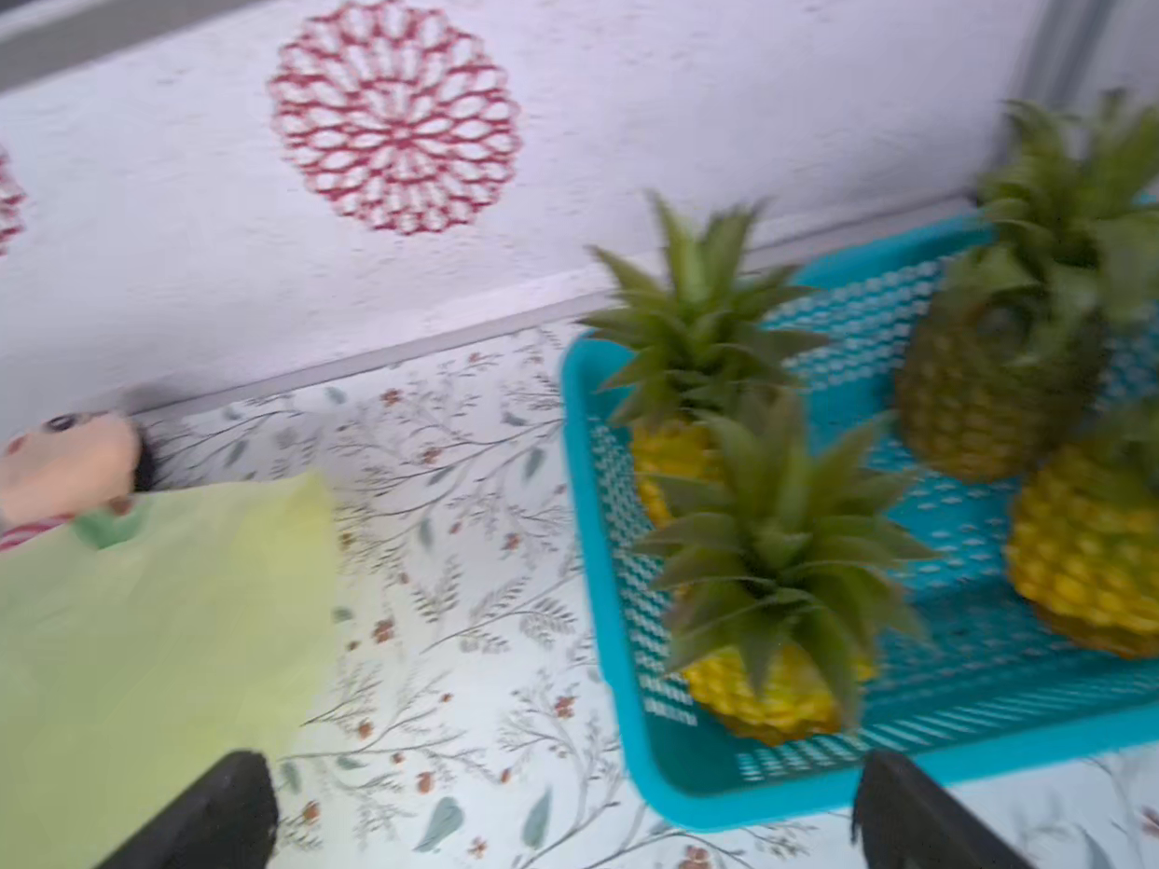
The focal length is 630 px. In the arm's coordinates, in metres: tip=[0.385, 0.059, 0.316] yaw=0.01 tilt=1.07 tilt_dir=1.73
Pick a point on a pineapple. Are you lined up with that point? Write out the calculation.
Pineapple: at (1006, 357)
Going straight down, the gripper lands at: (707, 859)
Offset right in the picture ≈ 0.173 m
Offset up in the picture ≈ 0.190 m
Picture right, in the arm's axes = (cos(yaw), sin(yaw)) = (cos(0.01), sin(0.01)) = (1.000, 0.010)
Picture up, in the arm's axes = (-sin(yaw), cos(yaw)) = (-0.010, 1.000)
Move = offset right · picture right + offset up · picture up = 0.173 · (1.000, 0.010) + 0.190 · (-0.010, 1.000) = (0.171, 0.192) m
Goal = tip + move = (0.385, 0.059) + (0.171, 0.192) = (0.556, 0.251) m
Length of the move = √(0.171² + 0.192²) = 0.257 m
Lined up (within 0.02 m)? 0.257 ≥ 0.02, so no
